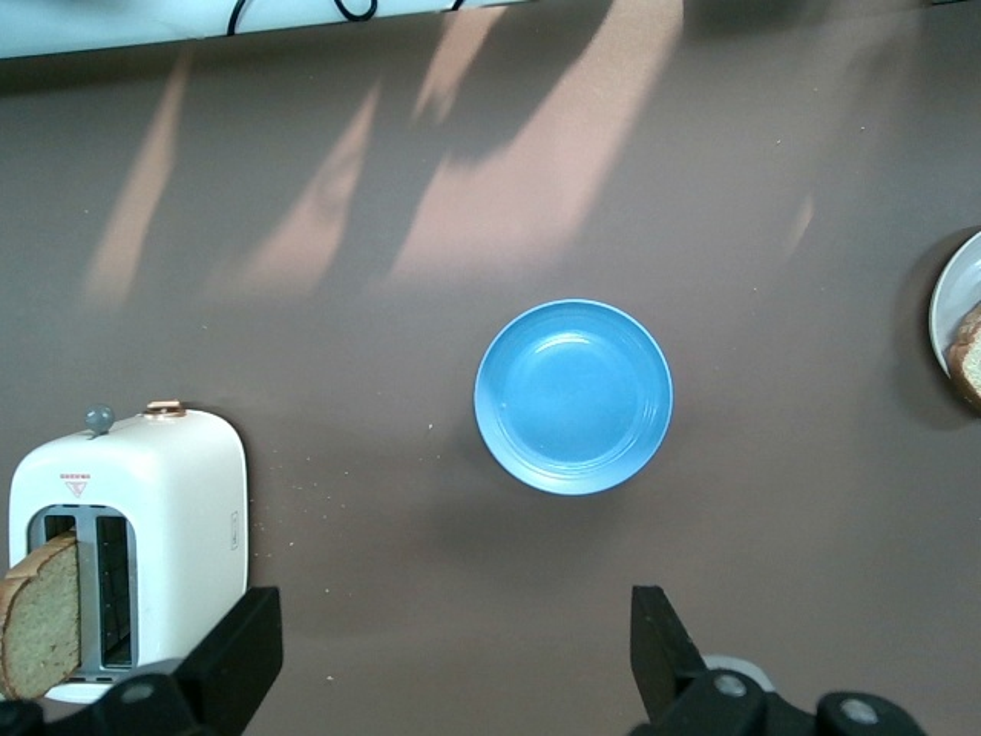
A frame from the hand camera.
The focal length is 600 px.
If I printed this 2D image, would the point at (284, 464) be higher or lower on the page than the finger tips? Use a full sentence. The point at (284, 464) is higher in the 2D image.
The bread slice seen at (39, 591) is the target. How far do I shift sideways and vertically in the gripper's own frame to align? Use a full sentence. To line the gripper up with the bread slice seen at (39, 591) in its own frame, it should move 33.3 cm left and 12.4 cm down.
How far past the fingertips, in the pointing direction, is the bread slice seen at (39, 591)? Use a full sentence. The along-axis distance from the fingertips to the bread slice seen at (39, 591) works out to 26.7 cm.
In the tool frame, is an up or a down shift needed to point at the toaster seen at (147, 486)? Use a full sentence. In the gripper frame, the vertical direction toward the toaster seen at (147, 486) is down.
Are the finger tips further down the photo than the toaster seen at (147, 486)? Yes.
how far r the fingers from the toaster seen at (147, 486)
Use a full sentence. From the fingertips, the distance to the toaster comes to 41.0 cm.
